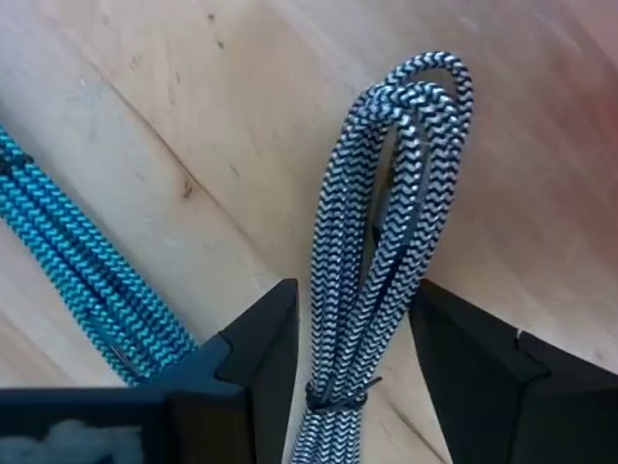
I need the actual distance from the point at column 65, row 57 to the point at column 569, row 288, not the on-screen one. About 0.143 metres
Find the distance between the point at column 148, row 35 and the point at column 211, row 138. About 0.028 metres
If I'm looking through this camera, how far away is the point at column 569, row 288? About 0.105 metres
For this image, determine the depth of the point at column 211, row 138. About 0.109 metres
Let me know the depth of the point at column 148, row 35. About 0.103 metres
